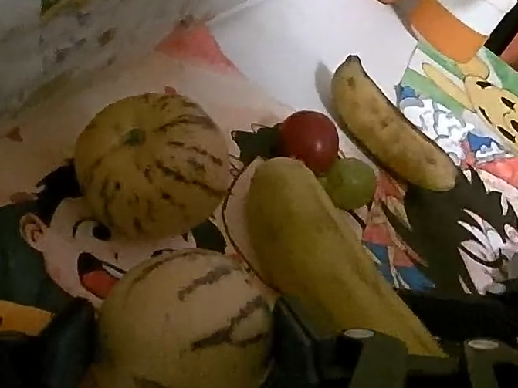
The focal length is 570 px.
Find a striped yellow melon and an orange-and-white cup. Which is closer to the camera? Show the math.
Striped yellow melon: pixel (184, 343), depth ≈ 13.0 cm
Orange-and-white cup: pixel (464, 8), depth ≈ 48.0 cm
Depths: 13.0 < 48.0
Closer to the camera: striped yellow melon
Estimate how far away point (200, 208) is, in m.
0.191
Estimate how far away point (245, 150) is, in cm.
27.9
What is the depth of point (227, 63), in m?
0.322
